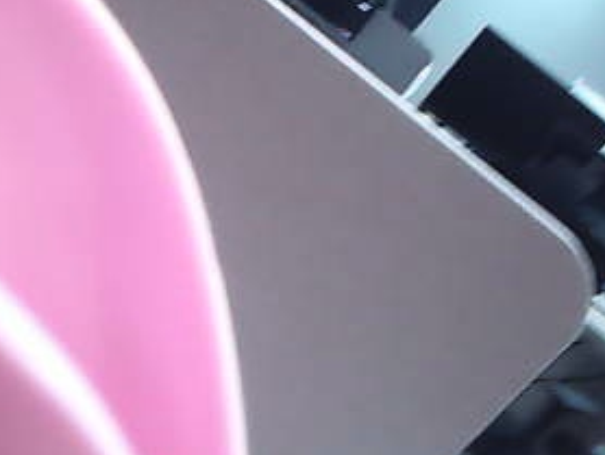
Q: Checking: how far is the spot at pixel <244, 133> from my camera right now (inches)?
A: Approx. 18.4 inches.
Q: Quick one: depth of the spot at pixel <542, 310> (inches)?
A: Approx. 18.5 inches.
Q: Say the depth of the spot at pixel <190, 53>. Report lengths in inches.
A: Approx. 18.2 inches.
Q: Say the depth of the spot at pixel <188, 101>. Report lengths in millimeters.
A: Approx. 467 millimeters.
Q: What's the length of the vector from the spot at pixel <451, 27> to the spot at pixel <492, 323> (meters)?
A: Approx. 5.050 meters.
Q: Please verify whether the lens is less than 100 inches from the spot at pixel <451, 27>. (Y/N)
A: N.
